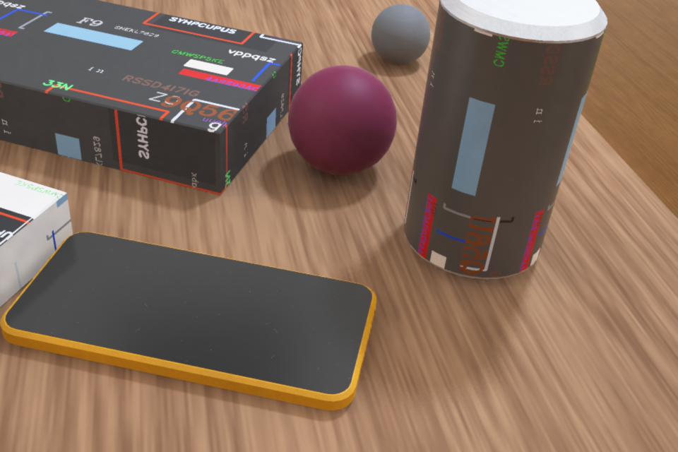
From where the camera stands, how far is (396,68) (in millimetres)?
536

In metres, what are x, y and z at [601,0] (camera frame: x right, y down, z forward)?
(0.902, -0.776, 2.717)

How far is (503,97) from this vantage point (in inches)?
11.92

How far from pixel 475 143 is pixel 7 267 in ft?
0.64

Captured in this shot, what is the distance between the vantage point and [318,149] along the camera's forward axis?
1.289 feet

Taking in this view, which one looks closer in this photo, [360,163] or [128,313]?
[128,313]

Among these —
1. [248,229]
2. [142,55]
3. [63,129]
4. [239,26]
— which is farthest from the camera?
[239,26]

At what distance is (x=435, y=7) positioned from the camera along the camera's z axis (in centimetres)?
63.5

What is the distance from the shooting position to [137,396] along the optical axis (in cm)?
29.1

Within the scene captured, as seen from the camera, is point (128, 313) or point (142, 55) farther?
point (142, 55)

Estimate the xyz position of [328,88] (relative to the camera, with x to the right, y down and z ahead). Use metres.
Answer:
(-0.005, -0.067, 0.388)

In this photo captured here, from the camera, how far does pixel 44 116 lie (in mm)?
404

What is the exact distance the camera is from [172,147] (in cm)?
39.0

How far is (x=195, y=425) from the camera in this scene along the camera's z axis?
0.926 feet

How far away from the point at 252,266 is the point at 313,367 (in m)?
0.06

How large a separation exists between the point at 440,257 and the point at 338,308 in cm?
5.8

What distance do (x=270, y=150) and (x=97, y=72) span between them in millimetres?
99
